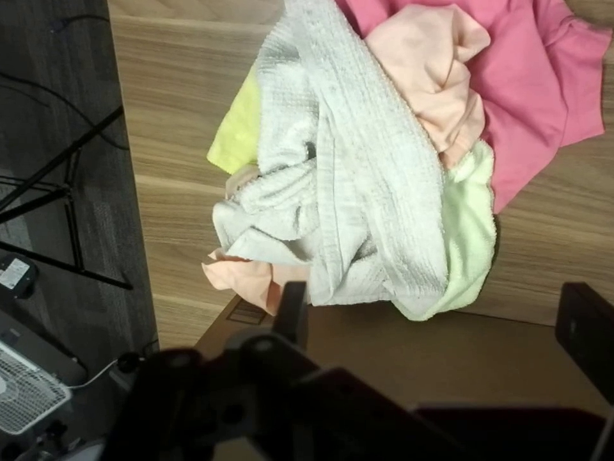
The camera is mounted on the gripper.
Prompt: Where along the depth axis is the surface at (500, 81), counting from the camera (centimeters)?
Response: Close to 38.4 cm.

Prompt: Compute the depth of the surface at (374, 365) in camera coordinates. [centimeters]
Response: 43.2 cm.

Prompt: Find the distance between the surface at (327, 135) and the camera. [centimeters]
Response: I'd estimate 38.4 cm.

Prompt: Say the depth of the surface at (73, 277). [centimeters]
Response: I'd estimate 172.6 cm.

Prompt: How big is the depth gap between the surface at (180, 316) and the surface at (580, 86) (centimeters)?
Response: Approximately 26.2 cm.

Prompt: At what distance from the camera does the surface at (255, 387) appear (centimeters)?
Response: It's 10.9 cm away.

